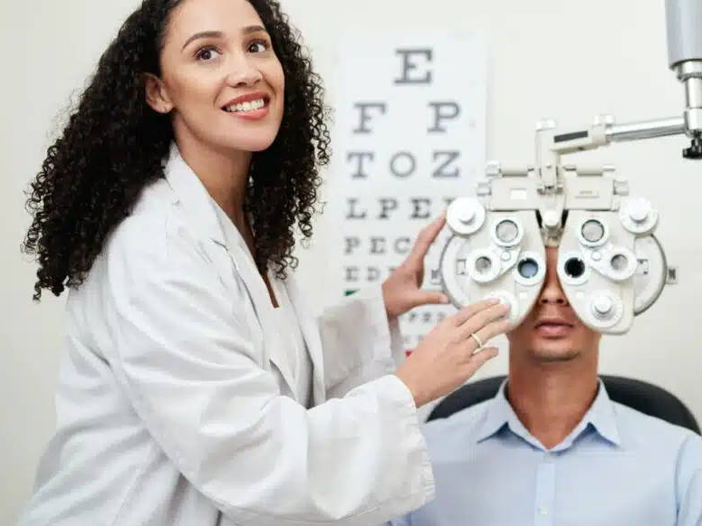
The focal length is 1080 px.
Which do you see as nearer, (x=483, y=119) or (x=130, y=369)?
(x=130, y=369)

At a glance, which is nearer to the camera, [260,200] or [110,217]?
[110,217]

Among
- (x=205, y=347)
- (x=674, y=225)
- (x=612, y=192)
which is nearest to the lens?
(x=205, y=347)

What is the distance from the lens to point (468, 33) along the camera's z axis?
2.06m

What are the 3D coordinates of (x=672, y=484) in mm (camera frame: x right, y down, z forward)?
(452, 312, 1507)

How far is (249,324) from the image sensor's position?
1.39 meters

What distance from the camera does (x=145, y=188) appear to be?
1457 mm

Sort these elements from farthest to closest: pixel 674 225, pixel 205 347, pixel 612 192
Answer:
1. pixel 674 225
2. pixel 612 192
3. pixel 205 347

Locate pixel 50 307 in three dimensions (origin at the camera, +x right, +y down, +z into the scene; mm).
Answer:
(-592, 87, 2136)

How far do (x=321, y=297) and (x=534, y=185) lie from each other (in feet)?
2.18

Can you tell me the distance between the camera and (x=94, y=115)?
1.49 metres

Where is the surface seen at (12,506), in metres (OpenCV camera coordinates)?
(-0.65, 0.47, 2.08)

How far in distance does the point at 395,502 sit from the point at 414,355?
0.20 m

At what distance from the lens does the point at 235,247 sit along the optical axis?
1456mm

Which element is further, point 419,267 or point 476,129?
point 476,129

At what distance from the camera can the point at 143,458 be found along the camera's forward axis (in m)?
1.32

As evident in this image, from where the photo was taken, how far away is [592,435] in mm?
1591

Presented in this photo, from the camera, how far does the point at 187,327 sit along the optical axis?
1.26 metres

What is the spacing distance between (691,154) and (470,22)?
78 centimetres

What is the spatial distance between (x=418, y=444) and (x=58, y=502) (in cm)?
45

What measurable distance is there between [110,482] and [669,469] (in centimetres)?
77

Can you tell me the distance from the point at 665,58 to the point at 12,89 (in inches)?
51.1

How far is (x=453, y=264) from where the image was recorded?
1.54 metres
